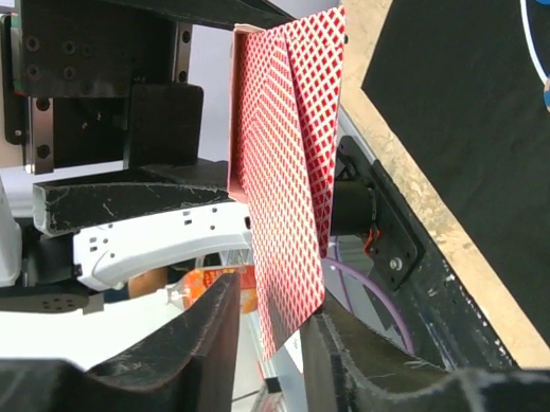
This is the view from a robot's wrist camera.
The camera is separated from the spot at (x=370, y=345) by 85 mm.
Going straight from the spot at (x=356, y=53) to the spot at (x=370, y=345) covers 532 mm.
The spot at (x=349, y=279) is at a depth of 596 mm.
